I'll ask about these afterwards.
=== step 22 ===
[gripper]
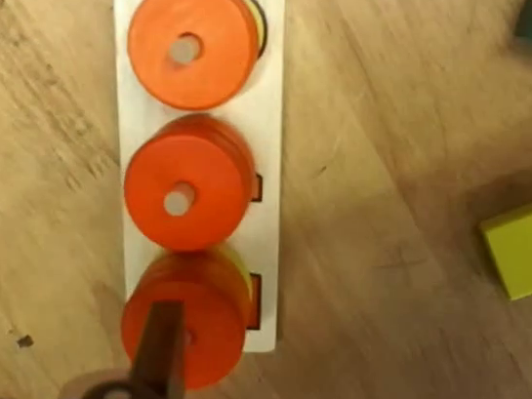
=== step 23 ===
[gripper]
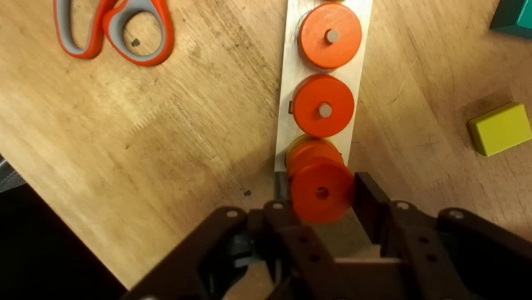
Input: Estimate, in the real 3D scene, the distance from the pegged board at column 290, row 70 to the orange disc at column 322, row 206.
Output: 9.3 cm
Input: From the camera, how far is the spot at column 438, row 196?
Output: Looks like 23.8 cm.
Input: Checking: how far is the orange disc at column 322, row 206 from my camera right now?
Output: 17.3 cm or so.
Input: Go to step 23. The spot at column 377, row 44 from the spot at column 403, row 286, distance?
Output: Around 16.8 cm.
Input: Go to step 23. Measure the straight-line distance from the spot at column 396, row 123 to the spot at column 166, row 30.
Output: Best guess: 17.2 cm.
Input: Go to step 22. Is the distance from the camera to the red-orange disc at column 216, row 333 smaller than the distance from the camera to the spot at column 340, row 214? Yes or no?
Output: Yes
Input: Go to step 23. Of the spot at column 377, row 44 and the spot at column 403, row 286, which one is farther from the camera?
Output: The spot at column 377, row 44, it's more distant.
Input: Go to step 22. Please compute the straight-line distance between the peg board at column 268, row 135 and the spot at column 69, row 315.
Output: Best guess: 10.3 cm.
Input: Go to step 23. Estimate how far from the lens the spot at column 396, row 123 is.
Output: Depth: 22.2 cm.
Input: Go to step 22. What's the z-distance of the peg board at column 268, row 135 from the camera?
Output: I'd say 22.9 cm.
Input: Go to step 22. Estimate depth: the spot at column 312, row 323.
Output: Estimated at 25.8 cm.
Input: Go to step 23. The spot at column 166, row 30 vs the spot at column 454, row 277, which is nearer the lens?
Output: the spot at column 454, row 277
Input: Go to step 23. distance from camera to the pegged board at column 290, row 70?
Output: Around 20.7 cm.
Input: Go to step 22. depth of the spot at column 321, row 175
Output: It's roughly 24.4 cm from the lens.
